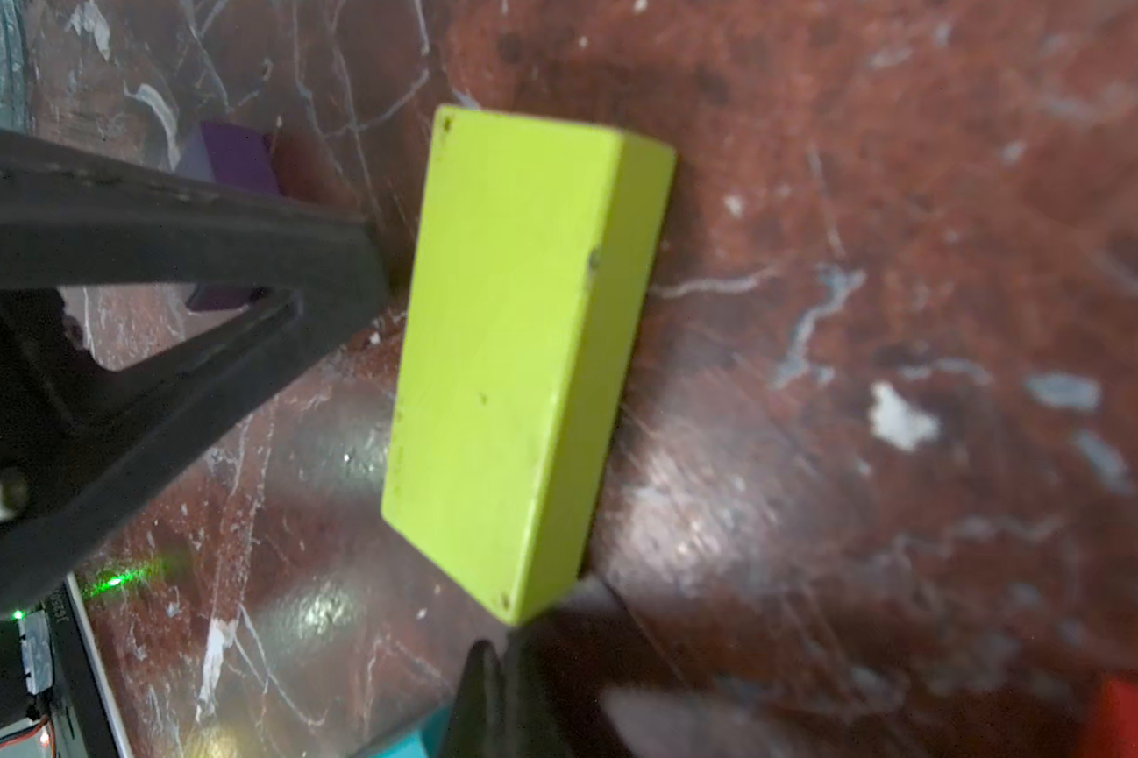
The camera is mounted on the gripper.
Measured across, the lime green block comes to 3 centimeters.
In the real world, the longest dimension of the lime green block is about 6 centimeters.
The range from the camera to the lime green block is 7 centimeters.
